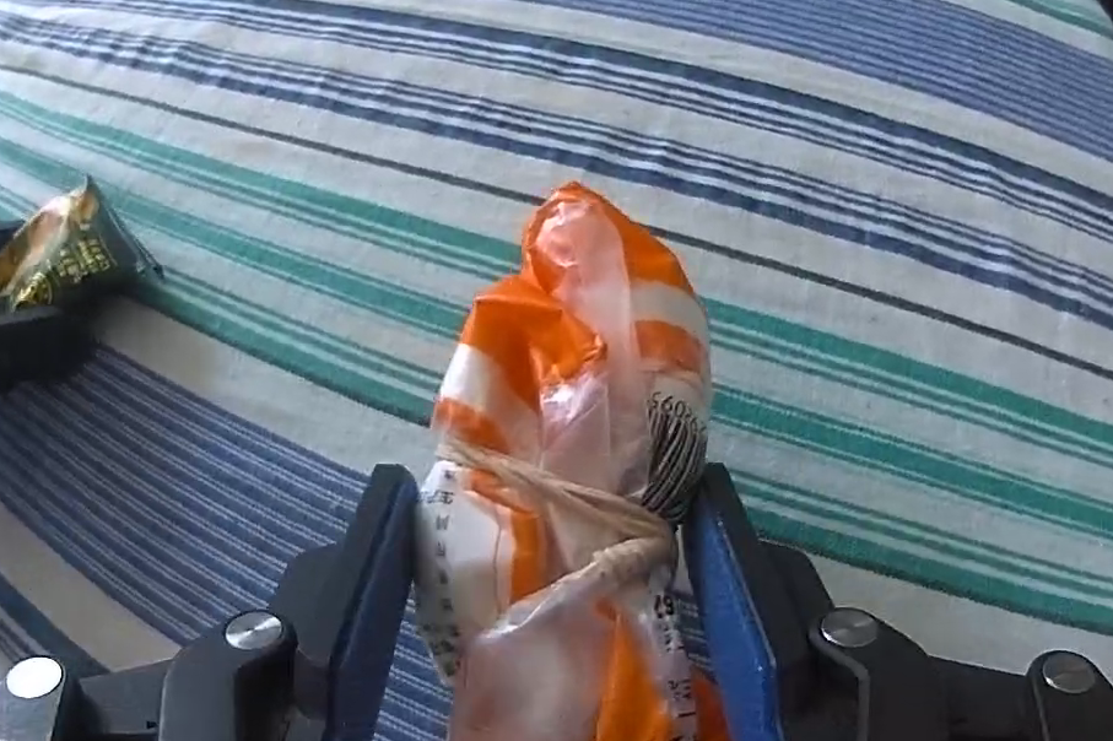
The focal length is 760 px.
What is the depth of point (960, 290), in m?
0.162
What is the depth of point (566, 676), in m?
0.093
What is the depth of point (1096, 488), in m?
0.132
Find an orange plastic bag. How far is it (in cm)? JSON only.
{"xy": [588, 739], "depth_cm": 9.0}
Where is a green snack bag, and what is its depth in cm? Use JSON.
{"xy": [70, 252], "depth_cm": 17.0}
